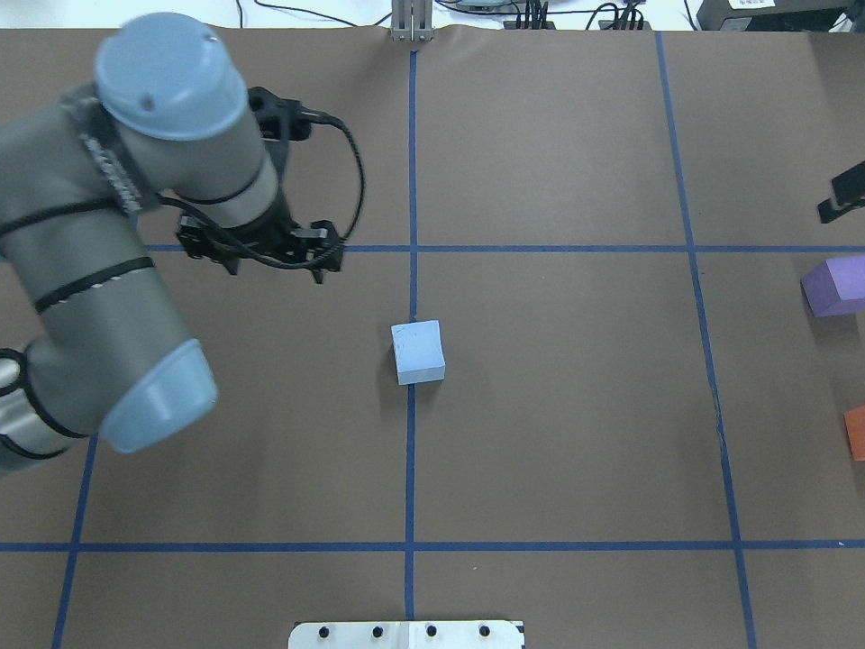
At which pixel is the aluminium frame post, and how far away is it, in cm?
(411, 21), 98.9 cm
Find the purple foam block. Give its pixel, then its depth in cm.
(839, 285), 82.2 cm
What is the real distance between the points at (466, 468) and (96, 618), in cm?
46.2
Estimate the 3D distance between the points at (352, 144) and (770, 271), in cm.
63.9
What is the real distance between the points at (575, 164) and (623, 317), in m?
0.25
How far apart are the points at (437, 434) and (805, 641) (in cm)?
48.8
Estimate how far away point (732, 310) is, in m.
0.87
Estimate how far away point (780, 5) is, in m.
1.12
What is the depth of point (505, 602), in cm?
73.7
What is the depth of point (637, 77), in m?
1.02
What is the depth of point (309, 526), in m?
0.76
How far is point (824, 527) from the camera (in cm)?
77.0
